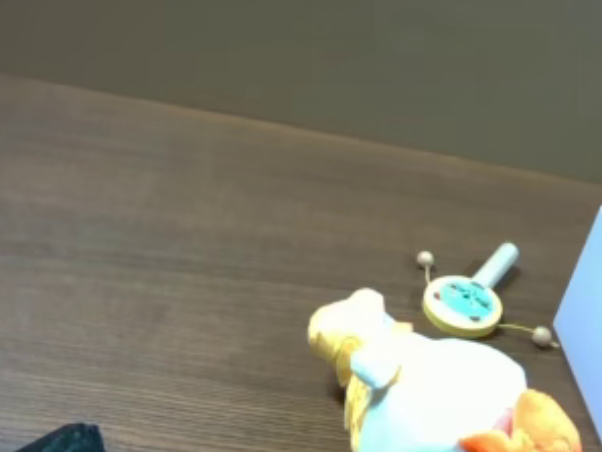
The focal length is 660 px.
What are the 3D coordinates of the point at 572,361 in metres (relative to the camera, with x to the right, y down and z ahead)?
(0.161, 0.081, 0.370)

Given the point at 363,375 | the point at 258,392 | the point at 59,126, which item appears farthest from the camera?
the point at 59,126

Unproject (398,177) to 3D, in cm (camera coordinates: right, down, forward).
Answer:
(8.4, -4.2, 55.8)

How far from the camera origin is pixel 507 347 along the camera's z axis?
381 millimetres

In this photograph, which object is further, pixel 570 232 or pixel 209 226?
pixel 570 232

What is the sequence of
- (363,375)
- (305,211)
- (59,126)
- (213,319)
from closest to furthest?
(363,375)
(213,319)
(305,211)
(59,126)

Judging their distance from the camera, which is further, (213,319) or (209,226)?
(209,226)

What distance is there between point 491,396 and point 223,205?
28.4 centimetres

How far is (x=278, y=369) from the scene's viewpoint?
13.71 inches

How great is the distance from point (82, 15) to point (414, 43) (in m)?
0.280

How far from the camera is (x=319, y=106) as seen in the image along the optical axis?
607mm

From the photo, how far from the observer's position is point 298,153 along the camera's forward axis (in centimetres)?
57.5

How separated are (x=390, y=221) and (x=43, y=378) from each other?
25.5 centimetres

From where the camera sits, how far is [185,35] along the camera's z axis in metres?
0.588

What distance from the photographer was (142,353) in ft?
1.149

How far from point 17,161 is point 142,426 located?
262mm

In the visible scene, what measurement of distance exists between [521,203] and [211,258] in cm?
27.5

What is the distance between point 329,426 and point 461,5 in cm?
37.9

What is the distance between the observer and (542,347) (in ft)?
1.261

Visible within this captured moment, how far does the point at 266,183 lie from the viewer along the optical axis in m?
0.520

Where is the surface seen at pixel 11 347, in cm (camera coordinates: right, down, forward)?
(-13.6, 5.8, 34.5)

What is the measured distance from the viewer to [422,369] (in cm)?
25.4

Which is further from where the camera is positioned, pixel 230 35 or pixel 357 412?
pixel 230 35
